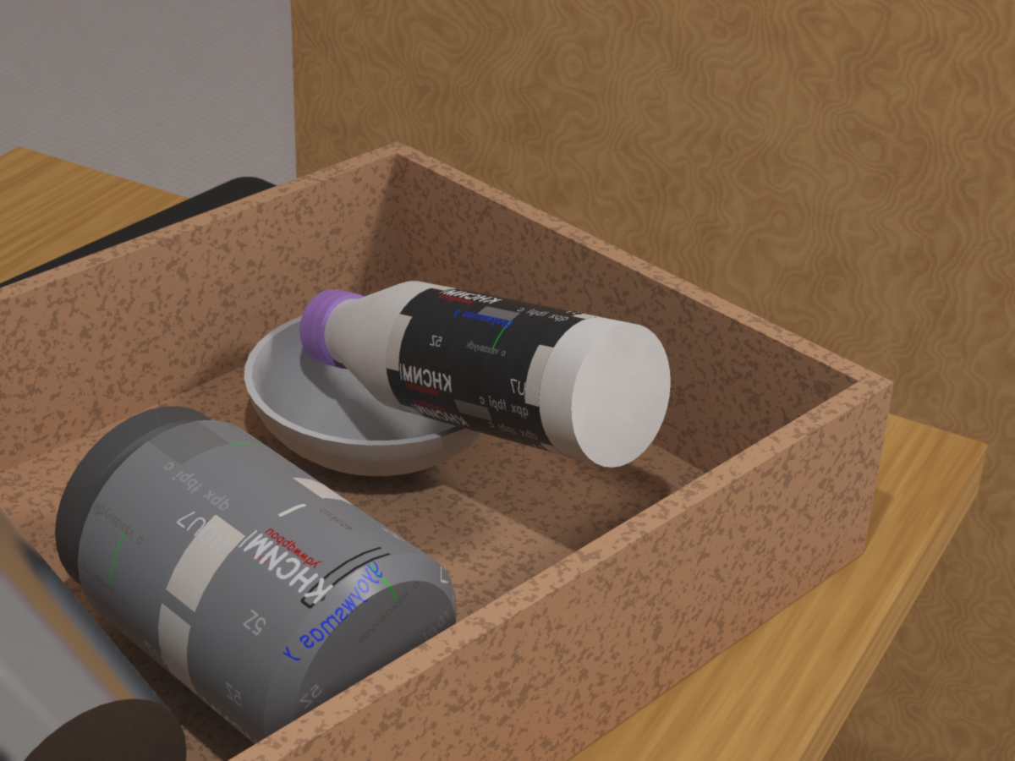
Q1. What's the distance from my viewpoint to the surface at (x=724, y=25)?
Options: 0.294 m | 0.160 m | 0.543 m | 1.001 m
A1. 1.001 m

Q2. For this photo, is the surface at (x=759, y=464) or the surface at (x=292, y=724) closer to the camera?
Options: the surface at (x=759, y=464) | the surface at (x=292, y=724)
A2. the surface at (x=292, y=724)

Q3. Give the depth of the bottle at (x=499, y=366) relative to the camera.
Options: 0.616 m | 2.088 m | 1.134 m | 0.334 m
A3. 0.616 m

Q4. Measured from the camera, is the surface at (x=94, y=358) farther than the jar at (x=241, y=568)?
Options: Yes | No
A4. Yes

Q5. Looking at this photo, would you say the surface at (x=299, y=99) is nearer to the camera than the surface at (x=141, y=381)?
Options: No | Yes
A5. No

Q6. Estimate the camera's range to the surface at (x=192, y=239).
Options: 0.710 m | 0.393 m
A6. 0.710 m

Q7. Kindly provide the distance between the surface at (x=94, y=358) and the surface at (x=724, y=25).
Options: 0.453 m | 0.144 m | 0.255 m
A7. 0.453 m

